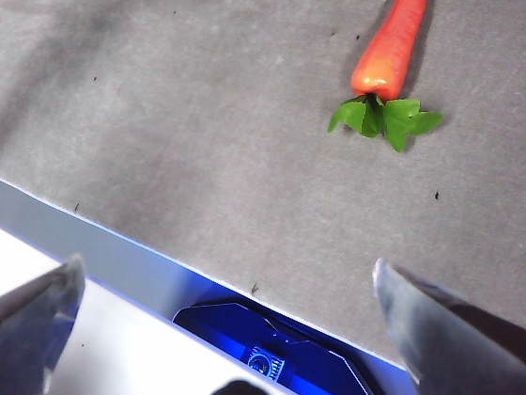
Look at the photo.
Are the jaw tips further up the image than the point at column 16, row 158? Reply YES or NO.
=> NO.
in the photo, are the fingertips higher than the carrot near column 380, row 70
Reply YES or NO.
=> NO.
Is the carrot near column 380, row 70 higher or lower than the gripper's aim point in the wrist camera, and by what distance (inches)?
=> Up 1.5 in.
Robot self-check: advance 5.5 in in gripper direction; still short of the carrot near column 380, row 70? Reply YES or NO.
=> YES.
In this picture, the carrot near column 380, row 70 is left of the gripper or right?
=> Right.
